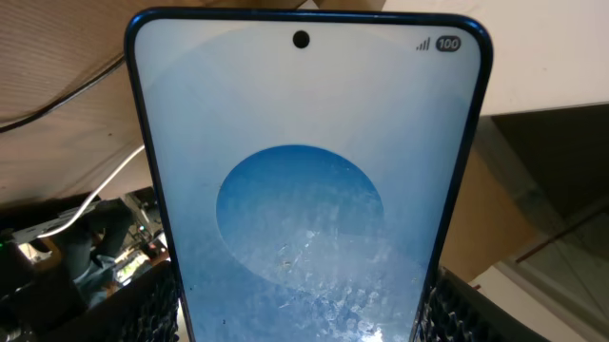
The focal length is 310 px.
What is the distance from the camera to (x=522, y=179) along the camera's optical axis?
0.952 m

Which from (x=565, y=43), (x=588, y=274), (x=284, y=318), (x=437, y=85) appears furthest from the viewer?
(x=588, y=274)

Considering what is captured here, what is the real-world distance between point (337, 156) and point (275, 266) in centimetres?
3.6

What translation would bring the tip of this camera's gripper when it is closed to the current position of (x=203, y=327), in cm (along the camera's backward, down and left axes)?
(0.0, 1.5, 3.1)

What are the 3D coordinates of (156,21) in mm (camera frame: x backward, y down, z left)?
(-63, -31, 31)

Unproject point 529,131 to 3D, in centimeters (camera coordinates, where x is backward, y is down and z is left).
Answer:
(-88.6, -11.6, -64.4)

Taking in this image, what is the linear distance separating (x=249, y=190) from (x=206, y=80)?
28 millimetres

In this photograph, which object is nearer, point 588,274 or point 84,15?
point 84,15

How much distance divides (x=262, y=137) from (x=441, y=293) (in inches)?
2.47

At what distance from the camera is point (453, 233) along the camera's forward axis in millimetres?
876

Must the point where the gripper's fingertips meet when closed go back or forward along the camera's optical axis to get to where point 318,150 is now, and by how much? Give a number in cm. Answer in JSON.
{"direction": "back", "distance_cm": 2.3}

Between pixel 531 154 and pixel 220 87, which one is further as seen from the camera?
pixel 531 154

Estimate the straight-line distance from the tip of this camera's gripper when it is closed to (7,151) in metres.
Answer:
0.363

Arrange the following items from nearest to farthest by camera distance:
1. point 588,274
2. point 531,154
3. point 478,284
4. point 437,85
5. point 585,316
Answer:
point 437,85 < point 531,154 < point 585,316 < point 588,274 < point 478,284

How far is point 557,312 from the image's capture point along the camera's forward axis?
2.203m

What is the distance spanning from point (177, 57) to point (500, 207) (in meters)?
0.976

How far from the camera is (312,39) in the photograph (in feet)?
0.206

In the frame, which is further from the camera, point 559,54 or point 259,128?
point 559,54

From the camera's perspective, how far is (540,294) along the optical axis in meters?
2.348

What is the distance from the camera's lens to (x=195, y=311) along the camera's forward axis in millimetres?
93

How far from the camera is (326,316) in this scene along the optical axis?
3.60 inches

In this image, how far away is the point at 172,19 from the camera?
0.207 feet

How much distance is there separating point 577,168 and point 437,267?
3.376 ft

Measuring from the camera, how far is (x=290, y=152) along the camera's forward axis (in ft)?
0.237

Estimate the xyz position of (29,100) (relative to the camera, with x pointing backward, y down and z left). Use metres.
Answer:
(-0.260, -0.061, 0.236)

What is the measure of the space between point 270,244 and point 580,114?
3.381 feet

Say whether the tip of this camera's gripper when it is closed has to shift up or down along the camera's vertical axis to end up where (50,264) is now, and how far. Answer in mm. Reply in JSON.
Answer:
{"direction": "down", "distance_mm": 93}
